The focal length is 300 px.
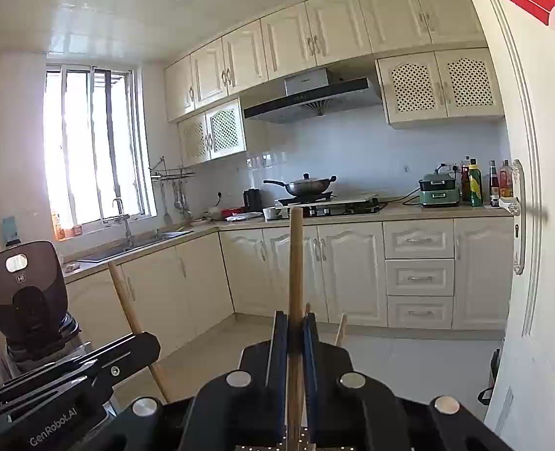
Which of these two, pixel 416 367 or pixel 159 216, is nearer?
pixel 416 367

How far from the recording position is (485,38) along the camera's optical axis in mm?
1120

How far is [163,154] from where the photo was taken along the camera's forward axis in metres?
2.35

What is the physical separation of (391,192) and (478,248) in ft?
2.50

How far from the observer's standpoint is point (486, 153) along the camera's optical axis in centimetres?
150.9

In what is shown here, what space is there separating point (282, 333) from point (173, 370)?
68.99 inches

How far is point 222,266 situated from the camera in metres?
2.11

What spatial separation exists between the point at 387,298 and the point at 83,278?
5.253ft

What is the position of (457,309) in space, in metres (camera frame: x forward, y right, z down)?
(1.373, 0.959, 0.437)

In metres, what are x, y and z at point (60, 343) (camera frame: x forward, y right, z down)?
(0.645, -0.621, 0.318)

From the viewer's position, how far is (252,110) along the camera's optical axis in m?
1.90

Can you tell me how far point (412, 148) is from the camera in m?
1.78

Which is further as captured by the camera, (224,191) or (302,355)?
(224,191)

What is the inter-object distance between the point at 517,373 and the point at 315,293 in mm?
1419

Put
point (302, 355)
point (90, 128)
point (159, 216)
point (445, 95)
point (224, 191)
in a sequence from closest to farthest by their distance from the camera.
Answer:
point (302, 355) → point (445, 95) → point (90, 128) → point (159, 216) → point (224, 191)

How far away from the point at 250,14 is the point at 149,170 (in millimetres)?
1393

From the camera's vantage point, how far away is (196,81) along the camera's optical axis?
2160 mm

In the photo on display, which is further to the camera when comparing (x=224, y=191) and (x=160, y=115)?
(x=224, y=191)

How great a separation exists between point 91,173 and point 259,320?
163.5 centimetres

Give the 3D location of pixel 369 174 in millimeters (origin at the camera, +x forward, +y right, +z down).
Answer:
(1959, 615, -348)

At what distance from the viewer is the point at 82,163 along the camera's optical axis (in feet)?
5.94

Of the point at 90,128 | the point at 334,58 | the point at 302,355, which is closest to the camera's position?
the point at 302,355

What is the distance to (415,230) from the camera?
1.43 metres
